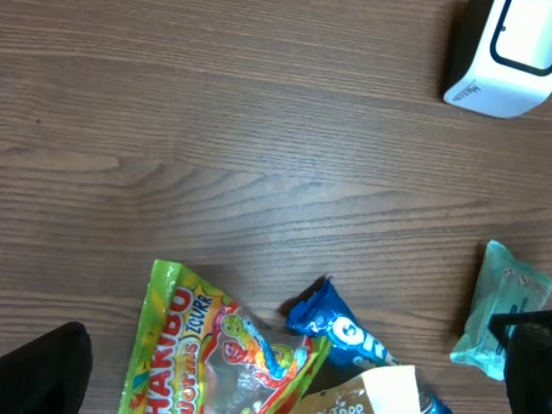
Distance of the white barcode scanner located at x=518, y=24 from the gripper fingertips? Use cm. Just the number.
38
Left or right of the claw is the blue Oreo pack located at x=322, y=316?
right
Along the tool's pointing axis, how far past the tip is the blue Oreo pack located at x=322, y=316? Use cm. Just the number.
20
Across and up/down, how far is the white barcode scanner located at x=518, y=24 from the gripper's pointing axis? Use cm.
right: 20, up: 6
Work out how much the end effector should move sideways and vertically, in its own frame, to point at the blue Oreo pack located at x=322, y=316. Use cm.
right: 3, down: 17
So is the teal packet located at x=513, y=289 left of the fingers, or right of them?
right
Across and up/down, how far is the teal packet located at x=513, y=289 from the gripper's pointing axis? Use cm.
right: 21, down: 17
